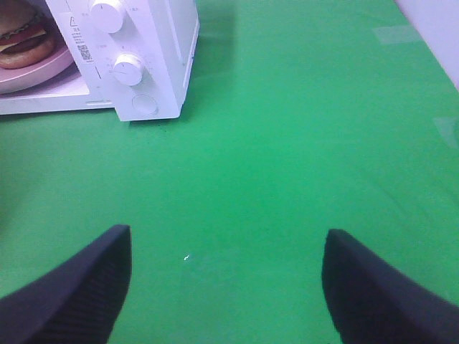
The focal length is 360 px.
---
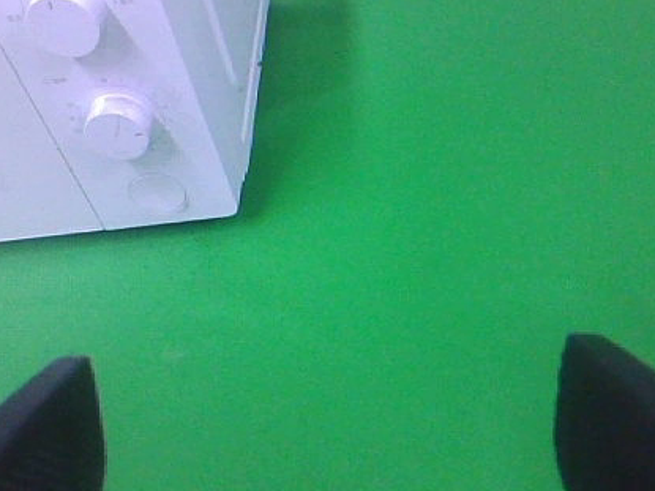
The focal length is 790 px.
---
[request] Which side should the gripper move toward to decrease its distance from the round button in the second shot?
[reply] Left.
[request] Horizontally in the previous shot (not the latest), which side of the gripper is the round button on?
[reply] Left.
